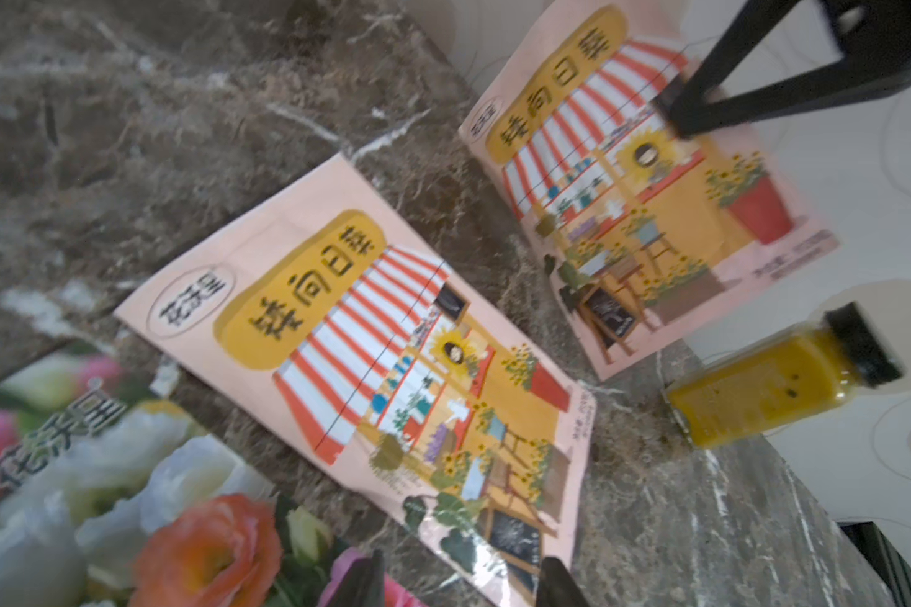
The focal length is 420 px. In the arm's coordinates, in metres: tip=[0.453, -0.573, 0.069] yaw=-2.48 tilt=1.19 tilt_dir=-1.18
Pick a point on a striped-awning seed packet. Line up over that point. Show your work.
Striped-awning seed packet: at (314, 310)
Spot straight below the gripper: (379, 601)
Offset right in the image ~ -0.037 m
Offset up in the image ~ 0.084 m
Image right, in the arm's axes = (cos(yaw), sin(yaw)) = (cos(-2.48), sin(-2.48)) = (-0.789, -0.614)
Image up, in the arm's axes = (-sin(yaw), cos(yaw)) = (0.614, -0.789)
Move = offset right * image right + offset up * image up = -0.037 * (-0.789, -0.614) + 0.084 * (0.614, -0.789) = (0.081, -0.044) m
Target = tip + move = (0.453, -0.573) + (0.081, -0.044) = (0.534, -0.617) m
Length of the move = sqrt(0.081**2 + (-0.044)**2) = 0.092 m
Lined up before moving (within 0.02 m)? 0.092 >= 0.02, so no
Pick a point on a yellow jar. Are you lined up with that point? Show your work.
Yellow jar: at (785, 380)
Spot straight below the gripper: (379, 601)
Offset right in the image ~ 0.199 m
Offset up in the image ~ 0.103 m
Image right, in the arm's axes = (cos(yaw), sin(yaw)) = (cos(-2.48), sin(-2.48)) = (-0.789, -0.614)
Image up, in the arm's axes = (-sin(yaw), cos(yaw)) = (0.614, -0.789)
Move = offset right * image right + offset up * image up = 0.199 * (-0.789, -0.614) + 0.103 * (0.614, -0.789) = (-0.094, -0.203) m
Target = tip + move = (0.453, -0.573) + (-0.094, -0.203) = (0.359, -0.776) m
Length of the move = sqrt((-0.094)**2 + (-0.203)**2) = 0.224 m
Lined up (within 0.02 m)? 0.224 >= 0.02, so no
